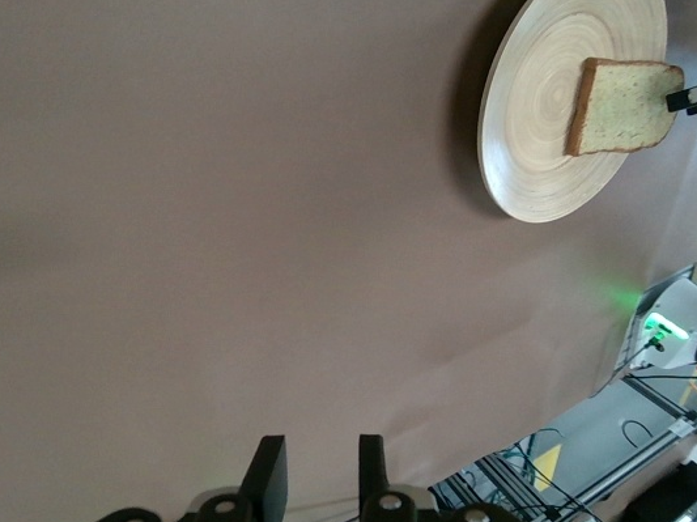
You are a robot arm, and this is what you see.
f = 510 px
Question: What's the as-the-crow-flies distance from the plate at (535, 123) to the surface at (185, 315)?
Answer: 44.9 centimeters

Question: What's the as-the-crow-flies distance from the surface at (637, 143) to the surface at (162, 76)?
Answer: 60.8 centimeters

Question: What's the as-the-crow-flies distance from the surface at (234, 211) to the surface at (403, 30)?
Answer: 23.2 centimeters

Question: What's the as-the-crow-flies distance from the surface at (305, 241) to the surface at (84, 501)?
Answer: 37.2 centimeters

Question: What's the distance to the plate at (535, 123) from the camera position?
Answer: 59.5 centimeters

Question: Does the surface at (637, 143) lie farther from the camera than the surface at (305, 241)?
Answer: yes

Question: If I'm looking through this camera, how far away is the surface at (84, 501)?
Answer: 54.4 centimeters

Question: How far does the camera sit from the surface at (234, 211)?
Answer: 47.7 centimeters

